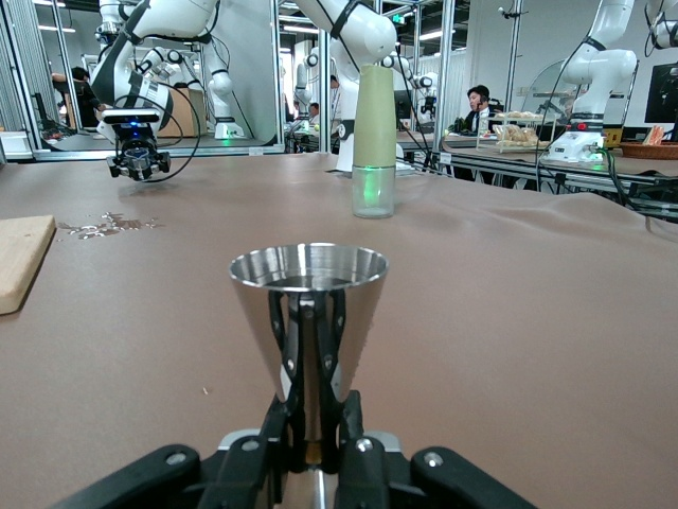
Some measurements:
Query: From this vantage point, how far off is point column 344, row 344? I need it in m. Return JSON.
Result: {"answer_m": 0.109}
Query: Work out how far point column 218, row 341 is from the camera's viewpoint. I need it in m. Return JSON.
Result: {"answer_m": 0.309}
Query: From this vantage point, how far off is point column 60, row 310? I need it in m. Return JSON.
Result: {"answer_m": 0.357}
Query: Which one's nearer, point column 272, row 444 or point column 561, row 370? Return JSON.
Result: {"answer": "point column 272, row 444"}
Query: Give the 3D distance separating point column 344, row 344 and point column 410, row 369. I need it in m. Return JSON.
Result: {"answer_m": 0.182}
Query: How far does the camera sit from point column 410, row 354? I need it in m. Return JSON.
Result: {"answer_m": 0.295}
